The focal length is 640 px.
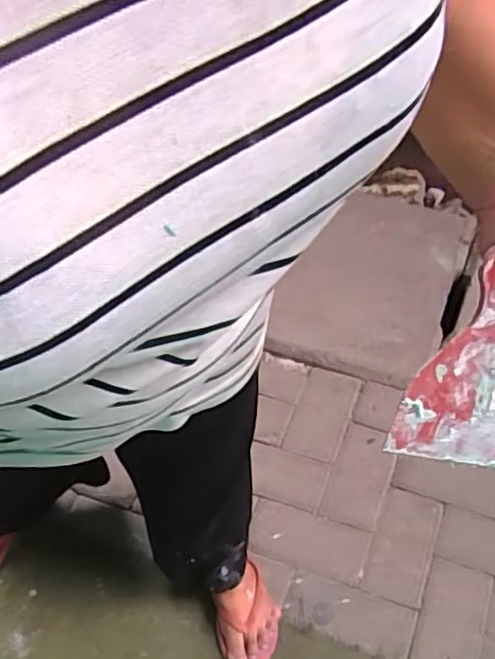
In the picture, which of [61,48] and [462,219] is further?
[462,219]

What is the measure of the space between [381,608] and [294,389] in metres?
0.47

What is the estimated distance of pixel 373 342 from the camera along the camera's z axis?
1.38 meters

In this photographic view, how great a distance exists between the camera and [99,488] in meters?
1.14

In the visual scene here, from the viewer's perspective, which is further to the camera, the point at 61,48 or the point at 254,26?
the point at 254,26

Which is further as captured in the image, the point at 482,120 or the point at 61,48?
the point at 482,120

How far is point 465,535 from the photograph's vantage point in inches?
43.28

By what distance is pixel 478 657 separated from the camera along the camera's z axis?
954 mm

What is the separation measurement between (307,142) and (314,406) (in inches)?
42.38

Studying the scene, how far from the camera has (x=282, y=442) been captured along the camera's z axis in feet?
4.01

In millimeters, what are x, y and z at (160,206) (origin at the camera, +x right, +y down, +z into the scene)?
(-28, -36, 212)

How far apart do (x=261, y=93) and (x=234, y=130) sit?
1.4cm

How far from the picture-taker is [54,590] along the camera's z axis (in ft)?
3.30

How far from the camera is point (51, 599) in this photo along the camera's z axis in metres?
0.99

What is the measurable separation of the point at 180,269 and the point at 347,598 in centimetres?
94.0

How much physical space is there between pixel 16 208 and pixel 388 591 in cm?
101.5

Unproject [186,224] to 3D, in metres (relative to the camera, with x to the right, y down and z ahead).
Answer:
(-0.021, -0.032, 0.220)

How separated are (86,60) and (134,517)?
103.3 centimetres

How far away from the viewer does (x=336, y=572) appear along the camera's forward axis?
105.2 centimetres

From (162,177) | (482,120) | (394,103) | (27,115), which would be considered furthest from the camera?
(482,120)

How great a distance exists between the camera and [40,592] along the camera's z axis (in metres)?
1.00

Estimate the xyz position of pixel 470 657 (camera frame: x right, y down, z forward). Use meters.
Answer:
(0.358, 0.526, 0.956)

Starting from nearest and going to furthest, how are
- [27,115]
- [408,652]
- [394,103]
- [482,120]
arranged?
1. [27,115]
2. [394,103]
3. [482,120]
4. [408,652]
